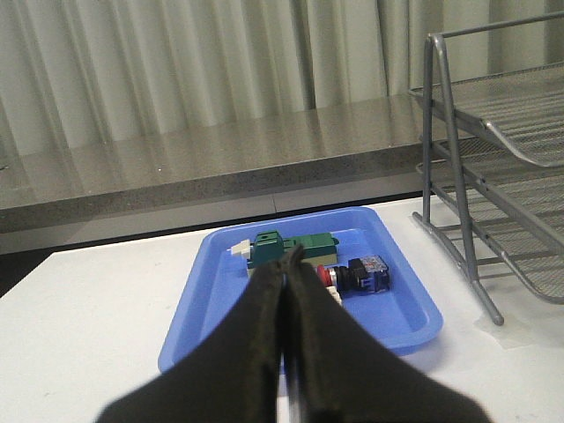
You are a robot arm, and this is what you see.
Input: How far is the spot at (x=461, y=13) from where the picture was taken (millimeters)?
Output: 1199 millimeters.
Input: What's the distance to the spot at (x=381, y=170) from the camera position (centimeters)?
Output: 73.0 centimeters.
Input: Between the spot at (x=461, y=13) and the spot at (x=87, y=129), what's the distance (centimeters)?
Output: 111.8 centimeters.
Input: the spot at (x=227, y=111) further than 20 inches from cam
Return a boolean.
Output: True
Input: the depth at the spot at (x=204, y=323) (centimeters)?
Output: 48.5 centimeters.
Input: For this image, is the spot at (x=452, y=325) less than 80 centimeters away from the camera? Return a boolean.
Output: True
